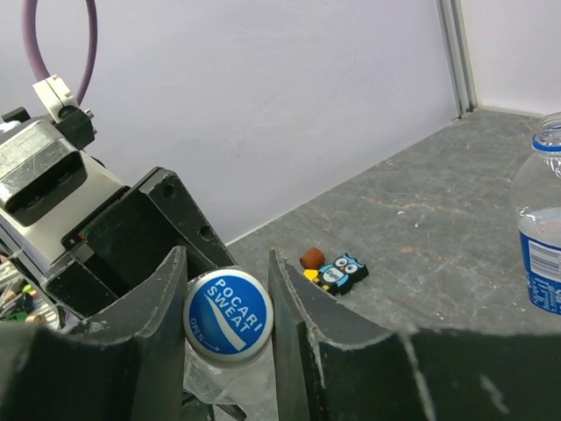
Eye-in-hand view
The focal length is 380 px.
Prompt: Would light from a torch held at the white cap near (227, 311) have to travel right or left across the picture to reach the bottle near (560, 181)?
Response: Right

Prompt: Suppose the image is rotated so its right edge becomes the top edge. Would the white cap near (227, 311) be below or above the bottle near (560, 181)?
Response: Below

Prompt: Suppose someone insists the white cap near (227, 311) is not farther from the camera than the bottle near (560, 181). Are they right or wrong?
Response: Right

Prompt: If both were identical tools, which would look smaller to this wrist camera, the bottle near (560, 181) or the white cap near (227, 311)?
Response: The bottle

